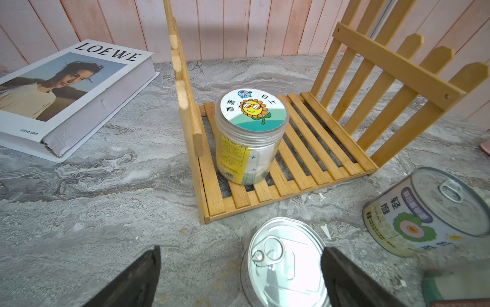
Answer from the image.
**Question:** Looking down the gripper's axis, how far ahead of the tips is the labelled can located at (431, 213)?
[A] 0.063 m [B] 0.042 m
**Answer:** A

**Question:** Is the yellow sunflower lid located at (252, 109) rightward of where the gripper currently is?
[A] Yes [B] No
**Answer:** A

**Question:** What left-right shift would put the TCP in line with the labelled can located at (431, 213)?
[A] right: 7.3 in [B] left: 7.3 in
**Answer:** A

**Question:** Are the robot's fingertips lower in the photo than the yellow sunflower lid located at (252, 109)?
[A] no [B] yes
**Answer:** B

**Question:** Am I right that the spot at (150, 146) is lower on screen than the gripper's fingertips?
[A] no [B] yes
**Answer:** A

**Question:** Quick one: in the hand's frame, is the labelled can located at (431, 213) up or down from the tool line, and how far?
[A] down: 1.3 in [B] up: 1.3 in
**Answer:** A

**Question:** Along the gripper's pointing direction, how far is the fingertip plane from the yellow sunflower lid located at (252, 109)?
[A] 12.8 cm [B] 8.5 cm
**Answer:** A

